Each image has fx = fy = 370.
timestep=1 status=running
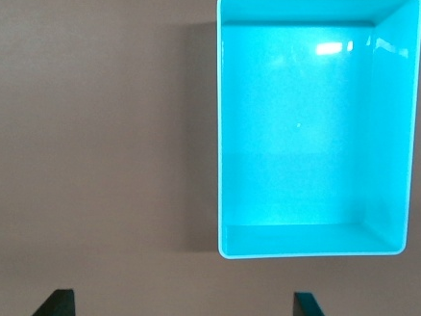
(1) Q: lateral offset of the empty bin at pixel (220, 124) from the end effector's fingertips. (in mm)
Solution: right 25
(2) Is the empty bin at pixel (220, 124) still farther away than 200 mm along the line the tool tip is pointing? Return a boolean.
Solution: True
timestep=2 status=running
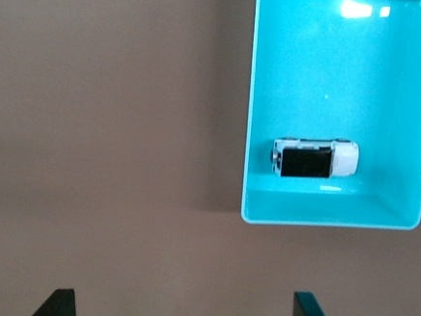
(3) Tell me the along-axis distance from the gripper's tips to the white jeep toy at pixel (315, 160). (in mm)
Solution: 356
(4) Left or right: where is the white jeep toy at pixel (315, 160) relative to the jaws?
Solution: right
